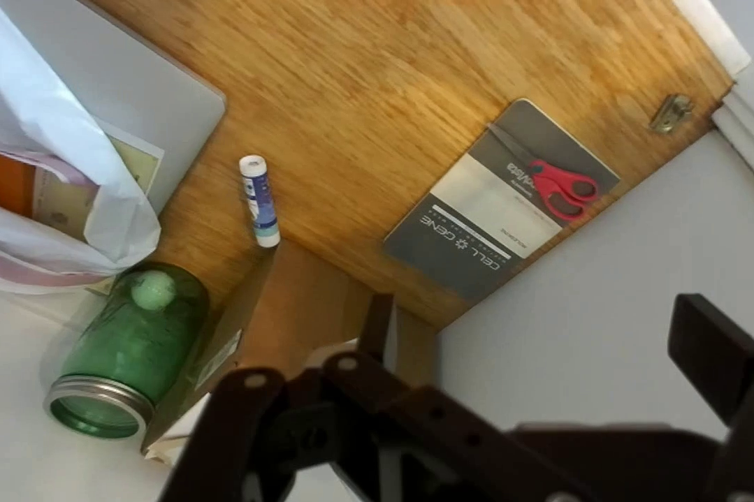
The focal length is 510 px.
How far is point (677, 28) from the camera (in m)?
0.40
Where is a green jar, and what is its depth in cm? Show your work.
Location: (134, 342)
Endpoints: (89, 326), (175, 378)
Apparent size = √((175 − 89)² + (378 − 326)²) = 100 px
Actual size ≈ 9.4 cm
Distance from the camera = focal length × actual size ÷ apparent size = 510 × 9.4 ÷ 100 = 47.9 cm
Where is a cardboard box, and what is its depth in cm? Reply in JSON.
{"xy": [302, 300], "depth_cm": 48.8}
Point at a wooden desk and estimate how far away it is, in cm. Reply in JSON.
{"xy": [351, 119], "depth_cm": 44.8}
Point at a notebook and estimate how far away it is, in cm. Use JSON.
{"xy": [501, 202], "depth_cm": 49.7}
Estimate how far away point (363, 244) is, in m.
0.54
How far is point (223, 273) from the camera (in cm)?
57.4
